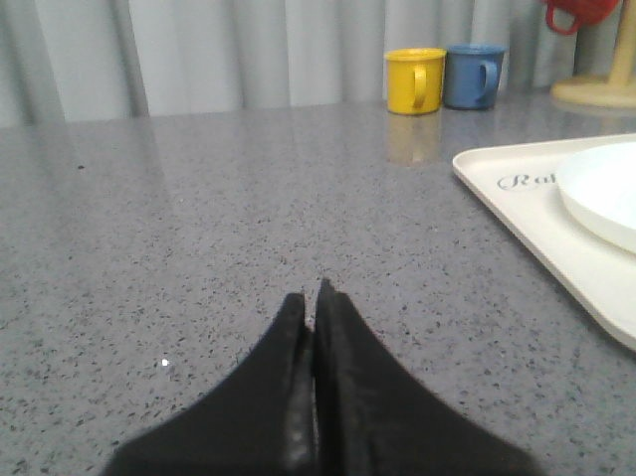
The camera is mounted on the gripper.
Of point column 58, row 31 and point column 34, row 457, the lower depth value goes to point column 34, row 457.
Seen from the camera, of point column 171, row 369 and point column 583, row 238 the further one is point column 583, row 238.
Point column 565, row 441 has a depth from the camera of 179 mm.
